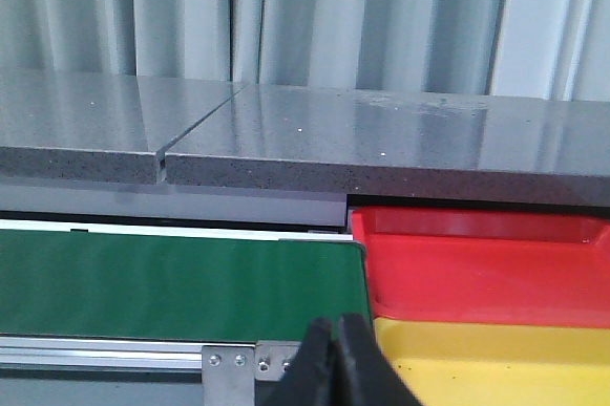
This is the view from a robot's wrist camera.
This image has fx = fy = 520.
**Question:** find the forward offset of the green conveyor belt from the fingertips along the approach axis
**Answer:** 23.7 cm.

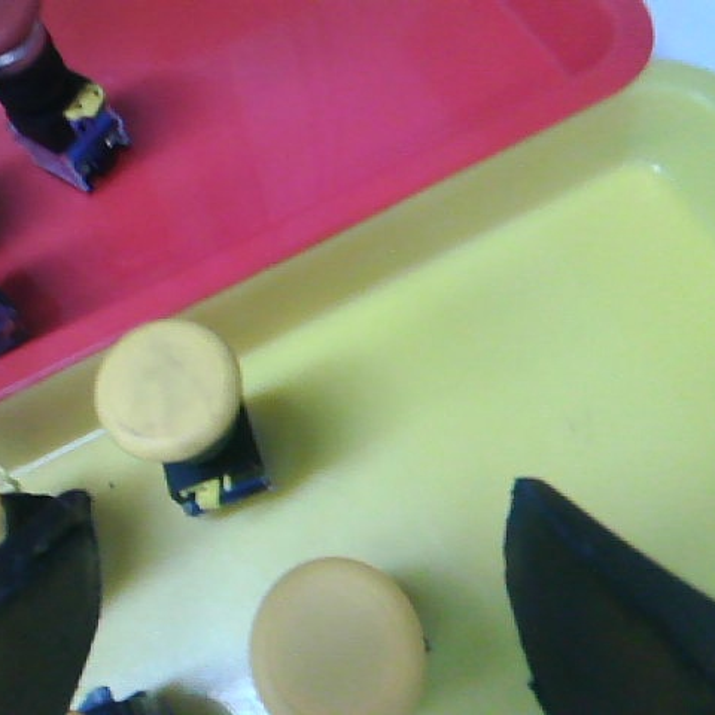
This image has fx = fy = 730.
**Question:** find the forward offset of the yellow tray at pixel 557,316 from the fingertips along the approach axis
**Answer:** 15.3 cm.

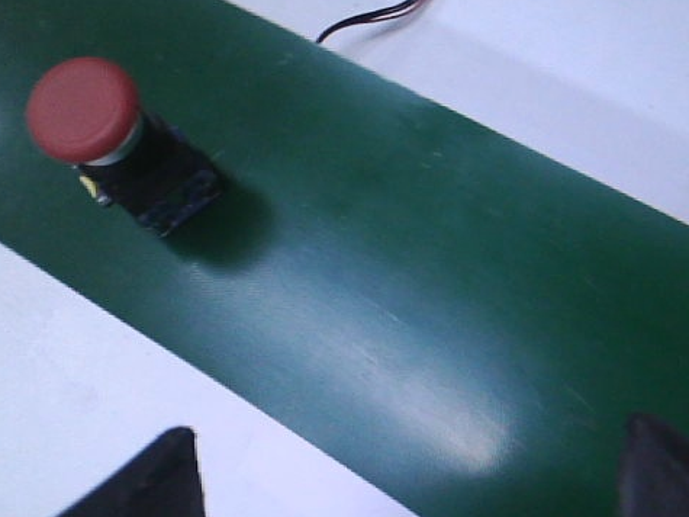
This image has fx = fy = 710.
**Question:** find the forward offset of the green conveyor belt from the fingertips along the approach axis
**Answer:** 16.2 cm.

